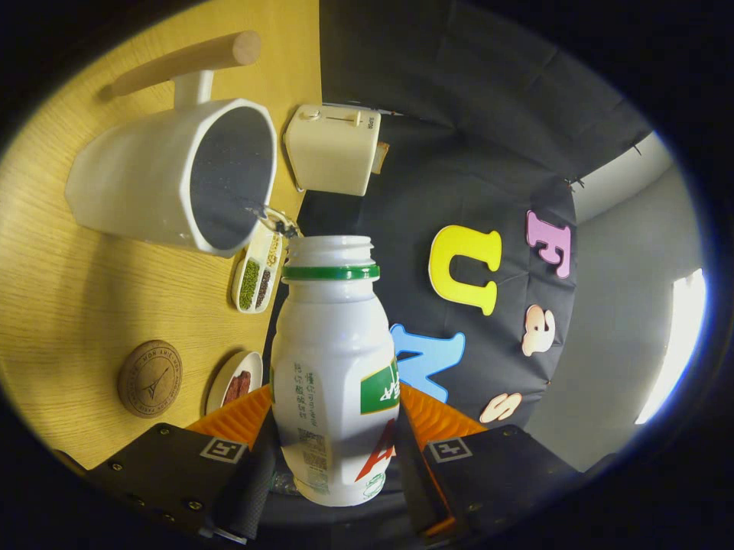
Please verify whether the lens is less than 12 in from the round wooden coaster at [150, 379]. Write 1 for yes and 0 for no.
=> 1
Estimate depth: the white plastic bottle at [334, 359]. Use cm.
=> That's 8.3 cm.
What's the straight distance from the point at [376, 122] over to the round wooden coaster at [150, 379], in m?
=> Best guess: 0.514 m.
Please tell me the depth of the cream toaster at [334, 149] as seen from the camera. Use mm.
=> I'd say 374 mm.
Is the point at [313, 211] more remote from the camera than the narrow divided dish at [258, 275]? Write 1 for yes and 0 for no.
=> 1
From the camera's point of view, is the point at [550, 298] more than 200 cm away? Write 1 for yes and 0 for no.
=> 0
